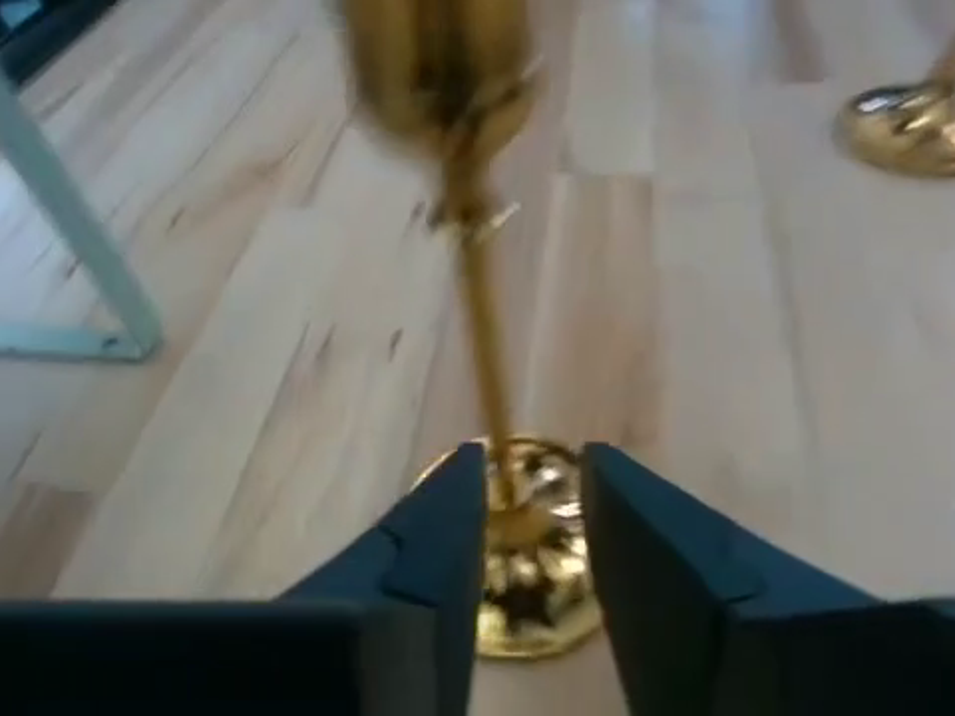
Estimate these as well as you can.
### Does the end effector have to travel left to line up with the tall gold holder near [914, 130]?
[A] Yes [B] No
B

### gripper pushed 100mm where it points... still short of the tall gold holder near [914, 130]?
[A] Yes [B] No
A

